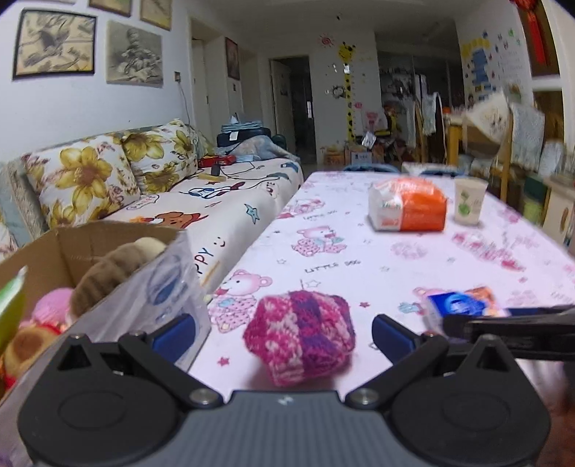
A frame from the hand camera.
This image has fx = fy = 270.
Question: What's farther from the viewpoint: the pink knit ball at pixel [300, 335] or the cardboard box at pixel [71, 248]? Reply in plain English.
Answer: Between the pink knit ball at pixel [300, 335] and the cardboard box at pixel [71, 248], the object deeper in the scene is the cardboard box.

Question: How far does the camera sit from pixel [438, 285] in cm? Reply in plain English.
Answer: The camera sees pixel [438, 285] at a depth of 26.2 centimetres.

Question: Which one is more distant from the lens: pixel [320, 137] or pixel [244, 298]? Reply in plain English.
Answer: Comparing pixel [244, 298] and pixel [320, 137], the more distant object is pixel [320, 137].

